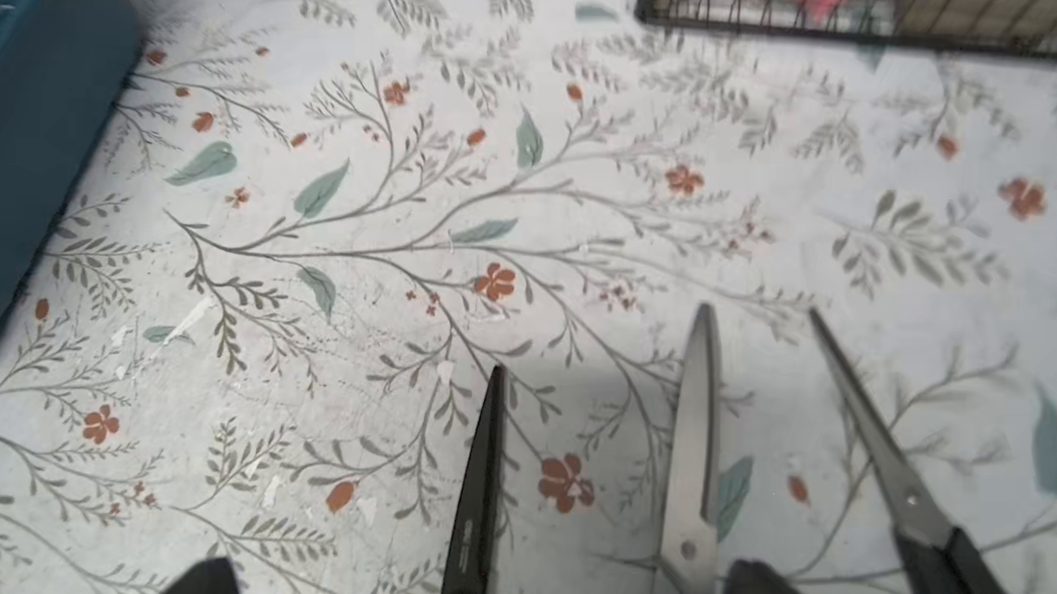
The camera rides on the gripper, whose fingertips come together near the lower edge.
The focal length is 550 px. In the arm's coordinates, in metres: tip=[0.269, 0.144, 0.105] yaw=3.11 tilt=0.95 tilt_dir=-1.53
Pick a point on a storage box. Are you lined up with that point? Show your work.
Storage box: pixel (9, 78)
Where the gripper would land if it went straight down: (518, 586)
Gap right in the image ≈ -0.196 m
Gap up in the image ≈ 0.165 m
Image right, in the arm's axes = (cos(yaw), sin(yaw)) = (cos(3.11), sin(3.11)) = (-1.000, 0.032)
Image up, in the arm's axes = (-sin(yaw), cos(yaw)) = (-0.032, -1.000)
Move = gap right * image right + gap up * image up = -0.196 * (-1.000, 0.032) + 0.165 * (-0.032, -1.000) = (0.191, -0.171) m
Target = tip + move = (0.269, 0.144) + (0.191, -0.171) = (0.460, -0.027) m
Distance to move = sqrt(0.191^2 + (-0.171)^2) = 0.256 m
Lined up (within 0.02 m)? 0.256 >= 0.02, so no
